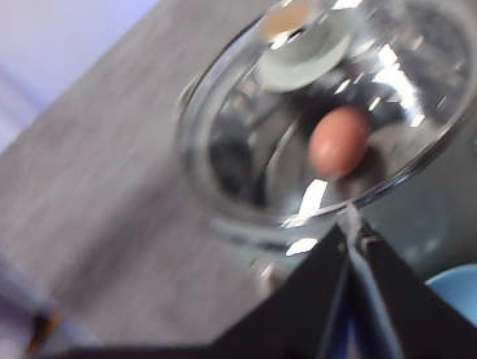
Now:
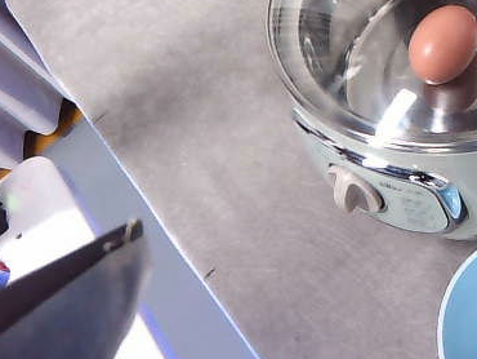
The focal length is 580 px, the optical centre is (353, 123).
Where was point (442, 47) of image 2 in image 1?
[338, 142]
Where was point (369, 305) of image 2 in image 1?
out of view
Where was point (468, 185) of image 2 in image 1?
hidden
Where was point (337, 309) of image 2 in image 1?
out of view
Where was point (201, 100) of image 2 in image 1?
[147, 252]
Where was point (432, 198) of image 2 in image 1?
hidden
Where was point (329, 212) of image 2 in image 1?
hidden
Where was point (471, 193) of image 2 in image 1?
hidden
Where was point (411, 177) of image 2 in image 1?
hidden
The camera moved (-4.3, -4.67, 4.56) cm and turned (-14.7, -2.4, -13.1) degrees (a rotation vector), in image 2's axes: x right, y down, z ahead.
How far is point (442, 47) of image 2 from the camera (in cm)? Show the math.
In image 1: (338, 142)
Lens distortion: small
Corrected for the turn = (338, 142) rotated by (14.7, 2.4, 13.1) degrees = (375, -9)
Shift in x = 375 − 442 = -67 px
Pixels from centre = 375 − 353 = 22 px
Depth = (focal length × move right − pixels from centre × move ahead) / shift = (580 × (-4.3) − 22 × 4.56) / (-67) = (-2494 − 100.32) / (-67) = -2594.32 / (-67) = 38.7 cm
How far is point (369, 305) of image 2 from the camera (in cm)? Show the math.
In image 1: out of view, so can't triangulate
Estimated depth ≈ 39.6 cm
